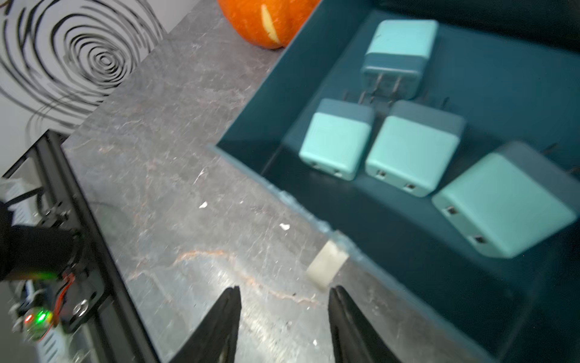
gripper advance to level with the orange pumpkin = 25.6 centimetres
L/R of the orange pumpkin w.r.t. gripper = Left
Camera frame vertical offset sign from the gripper axis for the orange pumpkin = Up
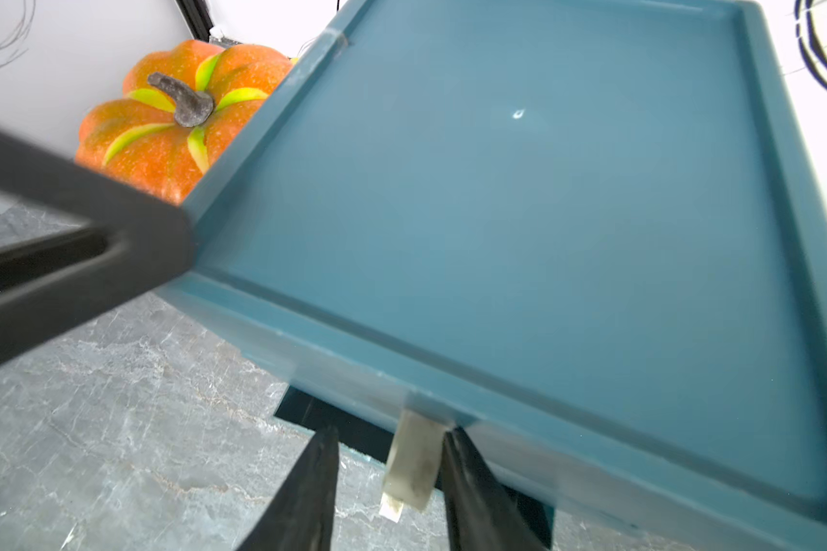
gripper advance to level with the orange pumpkin = 20.6 centimetres
L/R of the orange pumpkin w.r.t. gripper = Left
Camera frame vertical offset sign from the gripper axis for the orange pumpkin = Up
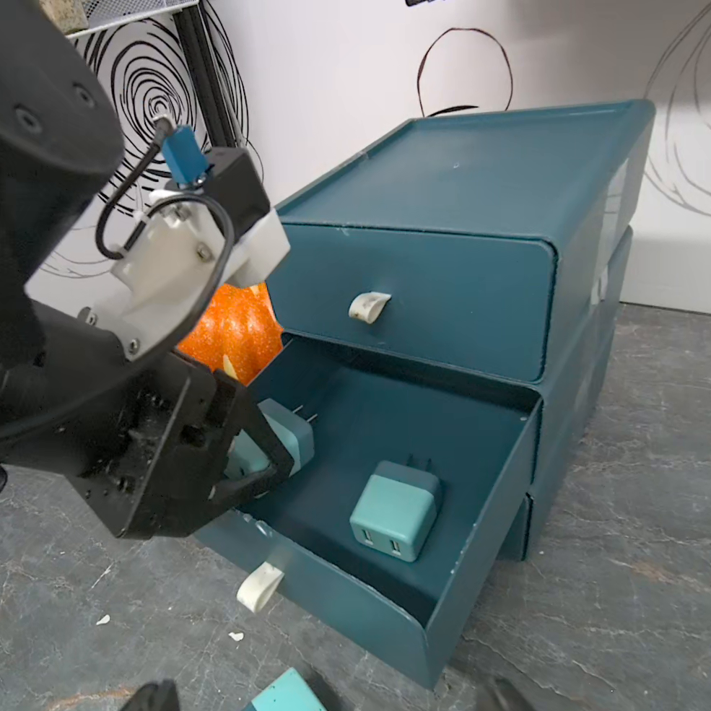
gripper advance to level with the top drawer at pixel (466, 314) = 18.8 centimetres
L/R of the top drawer at pixel (466, 314) w.r.t. gripper = Right
Camera frame vertical offset sign from the gripper axis for the top drawer at pixel (466, 314) = Up
